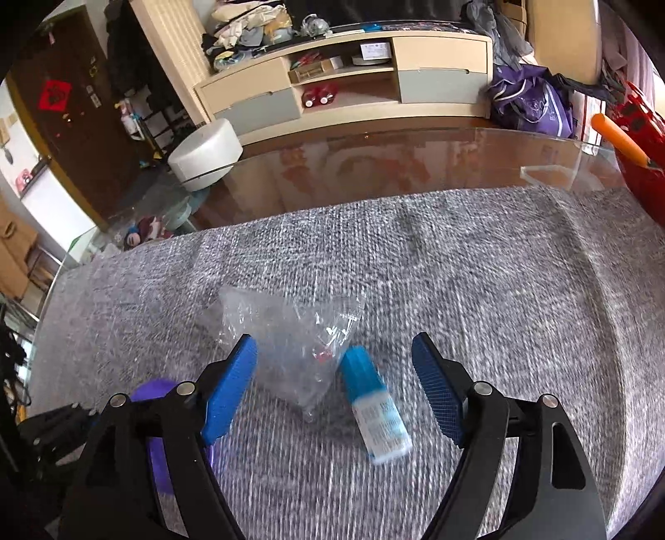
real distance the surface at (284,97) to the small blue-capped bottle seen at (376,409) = 134 cm
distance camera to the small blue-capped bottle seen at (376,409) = 10 cm
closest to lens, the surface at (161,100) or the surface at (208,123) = The surface at (208,123)
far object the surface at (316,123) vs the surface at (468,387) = The surface at (316,123)
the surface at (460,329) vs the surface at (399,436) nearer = The surface at (399,436)
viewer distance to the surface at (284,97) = 103 cm
